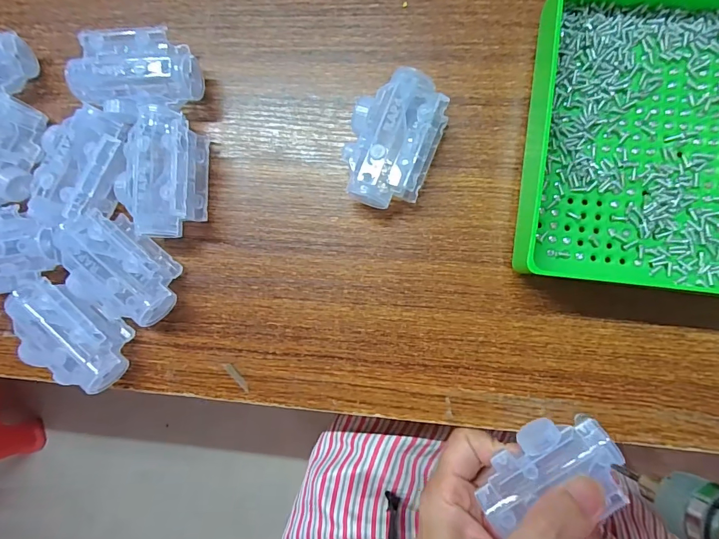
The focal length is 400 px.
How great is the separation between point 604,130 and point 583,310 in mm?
94

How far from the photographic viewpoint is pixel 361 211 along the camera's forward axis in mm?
231

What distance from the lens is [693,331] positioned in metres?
0.210

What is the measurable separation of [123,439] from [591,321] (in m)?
1.254

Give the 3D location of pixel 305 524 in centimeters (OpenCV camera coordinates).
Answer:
(-4.2, 19.8, 31.2)

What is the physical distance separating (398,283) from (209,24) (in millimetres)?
192

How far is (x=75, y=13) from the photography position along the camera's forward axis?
0.248m

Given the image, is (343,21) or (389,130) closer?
(389,130)

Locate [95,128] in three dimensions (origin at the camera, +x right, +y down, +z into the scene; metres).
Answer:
(-0.145, -0.077, 0.220)

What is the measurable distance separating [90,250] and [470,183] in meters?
0.209

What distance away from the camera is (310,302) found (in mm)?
230

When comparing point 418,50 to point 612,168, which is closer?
point 612,168

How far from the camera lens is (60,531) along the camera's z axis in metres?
1.092

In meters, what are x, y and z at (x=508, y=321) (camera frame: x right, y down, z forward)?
(0.081, 0.028, 0.220)

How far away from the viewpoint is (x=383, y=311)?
22.6 centimetres

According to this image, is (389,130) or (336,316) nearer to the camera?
(389,130)

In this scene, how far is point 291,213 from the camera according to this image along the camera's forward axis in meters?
0.233

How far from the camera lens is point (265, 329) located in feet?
0.761

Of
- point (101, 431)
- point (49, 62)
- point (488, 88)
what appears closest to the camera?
point (488, 88)

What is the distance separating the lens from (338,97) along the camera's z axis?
23.3cm

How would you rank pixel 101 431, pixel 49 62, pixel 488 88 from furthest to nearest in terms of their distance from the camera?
1. pixel 101 431
2. pixel 49 62
3. pixel 488 88

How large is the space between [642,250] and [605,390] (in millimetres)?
76

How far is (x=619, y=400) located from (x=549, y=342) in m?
0.046
